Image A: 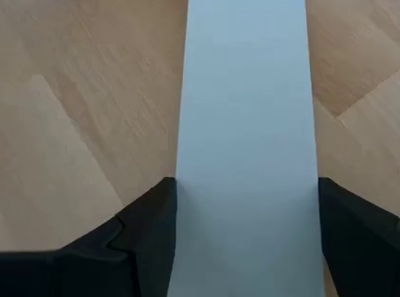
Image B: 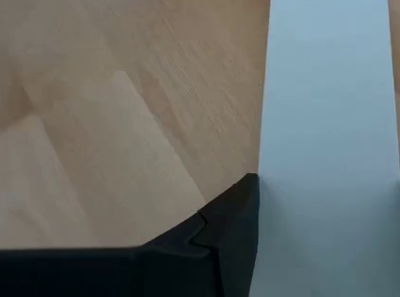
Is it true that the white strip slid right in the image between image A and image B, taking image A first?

Yes.

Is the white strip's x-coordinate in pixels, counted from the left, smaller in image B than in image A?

No.

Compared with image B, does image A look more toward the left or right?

Right.

